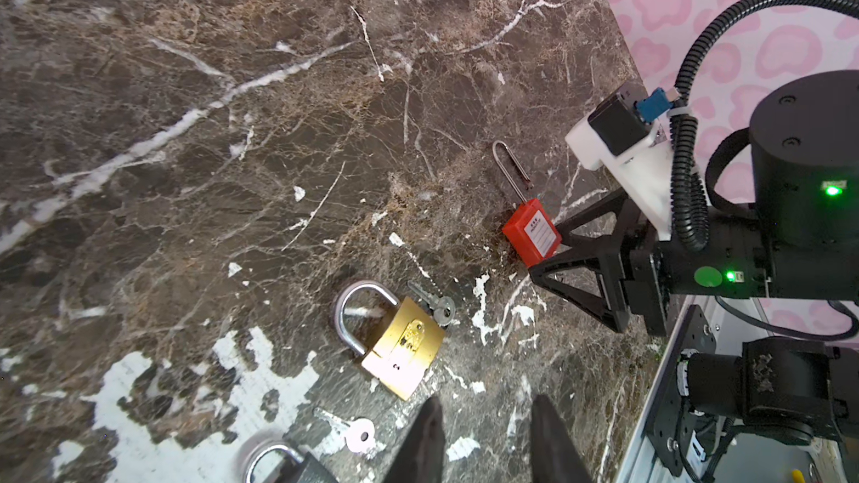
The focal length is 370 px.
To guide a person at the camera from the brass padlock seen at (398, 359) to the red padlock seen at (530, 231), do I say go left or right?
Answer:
Right
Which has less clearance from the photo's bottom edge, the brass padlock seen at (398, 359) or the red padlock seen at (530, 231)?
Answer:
The brass padlock
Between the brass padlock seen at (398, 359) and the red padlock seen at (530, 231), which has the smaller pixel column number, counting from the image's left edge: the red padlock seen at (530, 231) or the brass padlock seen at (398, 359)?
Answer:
The brass padlock
